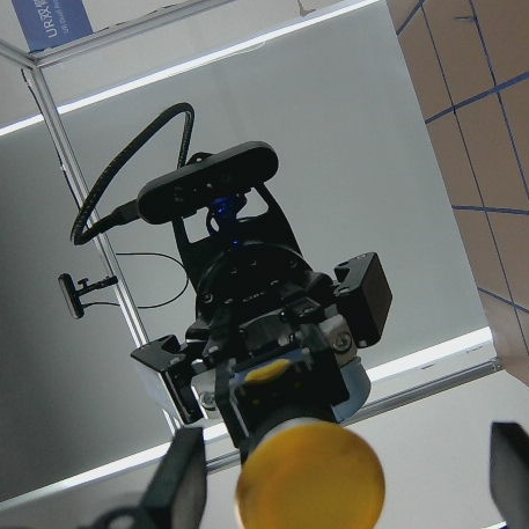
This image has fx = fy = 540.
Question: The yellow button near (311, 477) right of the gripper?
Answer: no

